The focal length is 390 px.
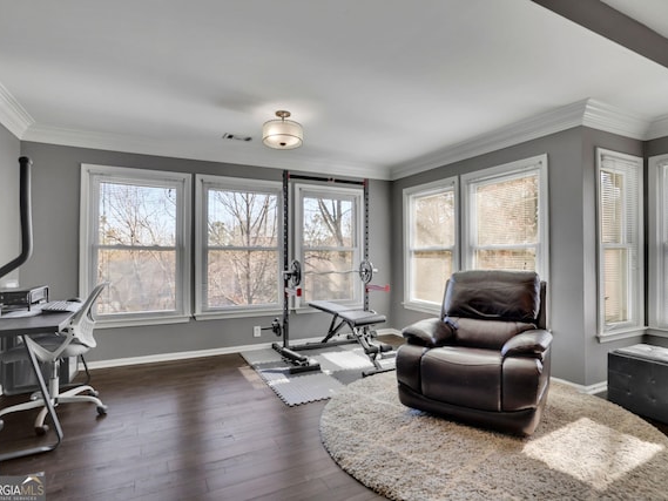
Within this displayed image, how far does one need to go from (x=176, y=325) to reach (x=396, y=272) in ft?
9.96

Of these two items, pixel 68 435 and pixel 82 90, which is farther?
pixel 82 90

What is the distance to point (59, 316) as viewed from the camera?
2.70 meters

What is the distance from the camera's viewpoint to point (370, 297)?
18.3 ft

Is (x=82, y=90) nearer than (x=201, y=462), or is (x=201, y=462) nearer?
(x=201, y=462)

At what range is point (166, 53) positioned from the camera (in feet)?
8.12

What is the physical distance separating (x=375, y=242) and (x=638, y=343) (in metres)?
3.24

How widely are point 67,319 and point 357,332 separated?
237 centimetres

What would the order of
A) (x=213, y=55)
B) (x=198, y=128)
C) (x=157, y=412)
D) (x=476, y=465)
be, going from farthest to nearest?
(x=198, y=128) → (x=157, y=412) → (x=213, y=55) → (x=476, y=465)

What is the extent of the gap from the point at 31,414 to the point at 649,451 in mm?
4145

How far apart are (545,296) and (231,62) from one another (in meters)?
2.89

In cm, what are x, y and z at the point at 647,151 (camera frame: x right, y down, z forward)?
(304, -96, 364)

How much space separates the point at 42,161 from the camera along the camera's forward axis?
12.9 ft

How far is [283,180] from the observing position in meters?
4.76

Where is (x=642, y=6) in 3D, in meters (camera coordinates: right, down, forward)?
(1.71, -1.35, 2.08)

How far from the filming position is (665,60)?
7.98 feet

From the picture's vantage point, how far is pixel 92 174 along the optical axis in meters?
4.13

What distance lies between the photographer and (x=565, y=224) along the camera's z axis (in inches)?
134

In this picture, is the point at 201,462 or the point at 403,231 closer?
the point at 201,462

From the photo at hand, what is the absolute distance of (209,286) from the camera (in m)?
4.60

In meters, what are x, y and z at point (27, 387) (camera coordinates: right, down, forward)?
(-2.60, 1.17, 3.37)

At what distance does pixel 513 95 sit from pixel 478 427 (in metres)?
2.53

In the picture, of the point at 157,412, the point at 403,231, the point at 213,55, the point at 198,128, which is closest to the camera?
the point at 213,55
